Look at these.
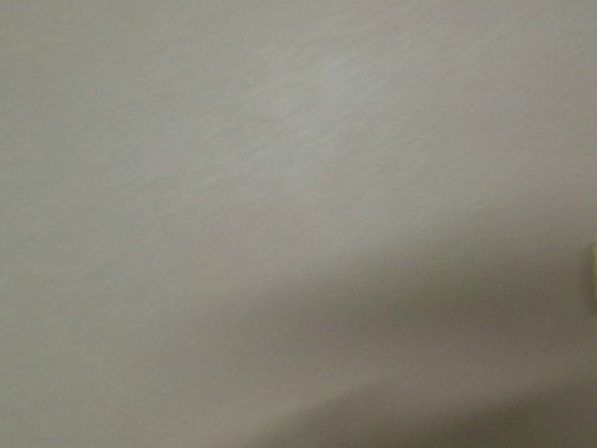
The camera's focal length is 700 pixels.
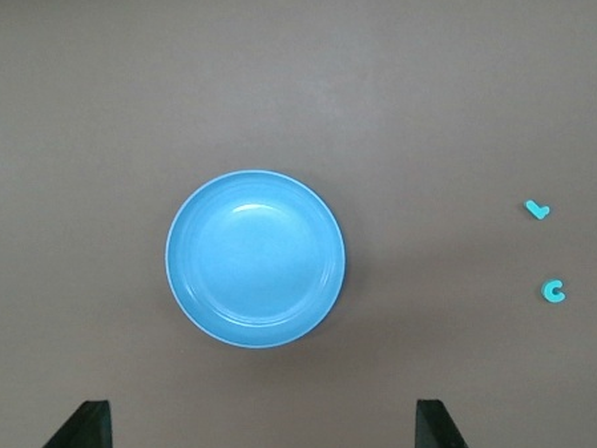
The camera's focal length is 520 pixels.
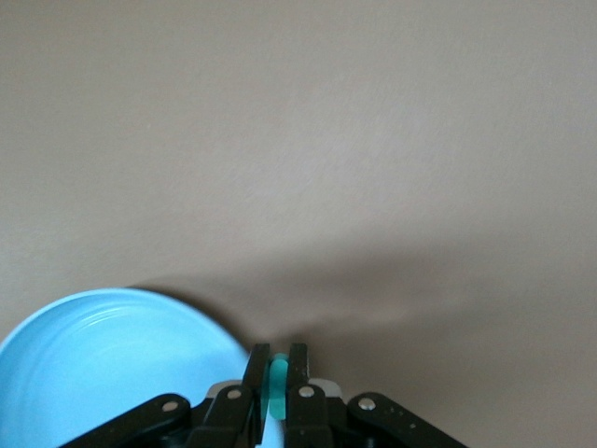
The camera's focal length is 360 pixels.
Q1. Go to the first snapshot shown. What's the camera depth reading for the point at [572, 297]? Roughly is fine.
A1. Its depth is about 220 millimeters.

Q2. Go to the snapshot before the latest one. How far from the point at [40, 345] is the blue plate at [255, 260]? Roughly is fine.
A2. 280 millimeters or so.

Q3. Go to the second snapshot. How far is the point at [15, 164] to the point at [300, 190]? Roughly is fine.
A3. That's roughly 331 millimeters.

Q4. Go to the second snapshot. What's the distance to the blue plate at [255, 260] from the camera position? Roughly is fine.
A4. It's roughly 583 millimeters from the lens.

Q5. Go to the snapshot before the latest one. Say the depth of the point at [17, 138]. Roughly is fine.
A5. Approximately 587 millimeters.

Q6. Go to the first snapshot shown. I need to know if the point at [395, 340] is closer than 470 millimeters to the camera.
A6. yep

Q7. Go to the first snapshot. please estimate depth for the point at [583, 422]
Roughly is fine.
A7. I'd estimate 221 millimeters.

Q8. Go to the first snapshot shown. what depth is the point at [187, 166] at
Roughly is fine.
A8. 240 millimeters, roughly.

